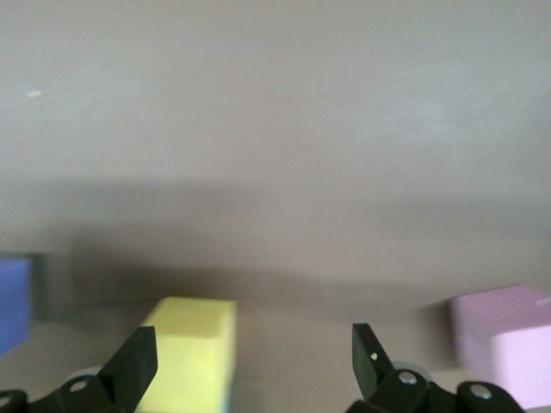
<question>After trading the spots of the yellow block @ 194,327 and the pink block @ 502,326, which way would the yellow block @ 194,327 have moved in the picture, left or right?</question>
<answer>Right.</answer>
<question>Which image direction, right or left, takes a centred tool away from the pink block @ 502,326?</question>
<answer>Left.</answer>
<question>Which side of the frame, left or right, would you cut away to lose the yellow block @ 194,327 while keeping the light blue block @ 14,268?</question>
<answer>Right.</answer>
